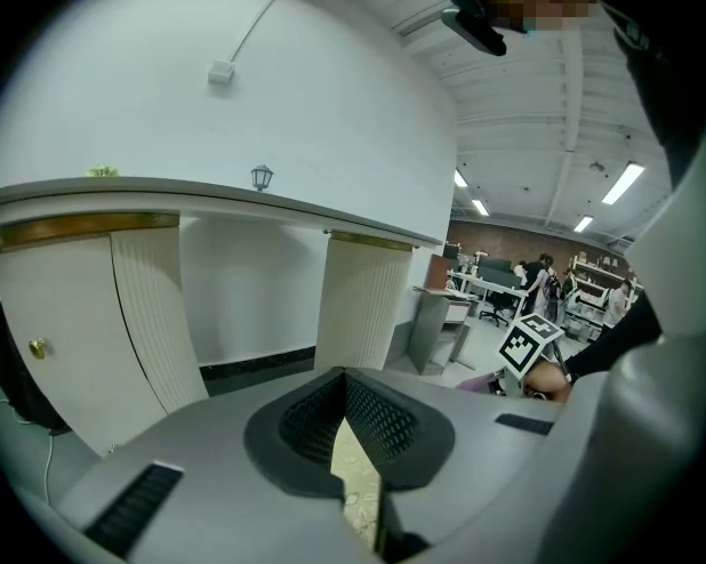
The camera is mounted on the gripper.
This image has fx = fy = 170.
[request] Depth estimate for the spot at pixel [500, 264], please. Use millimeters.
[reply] approximately 2561 millimeters
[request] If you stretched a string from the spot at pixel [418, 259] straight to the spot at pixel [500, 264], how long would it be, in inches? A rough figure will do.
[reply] approximately 96 inches
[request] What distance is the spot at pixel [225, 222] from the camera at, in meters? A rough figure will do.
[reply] approximately 0.53 meters
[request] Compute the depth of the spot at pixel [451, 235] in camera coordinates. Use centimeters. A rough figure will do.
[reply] approximately 539 centimeters
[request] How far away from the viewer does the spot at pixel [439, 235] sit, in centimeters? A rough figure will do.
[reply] approximately 149 centimeters
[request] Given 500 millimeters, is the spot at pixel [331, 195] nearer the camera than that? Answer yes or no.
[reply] no
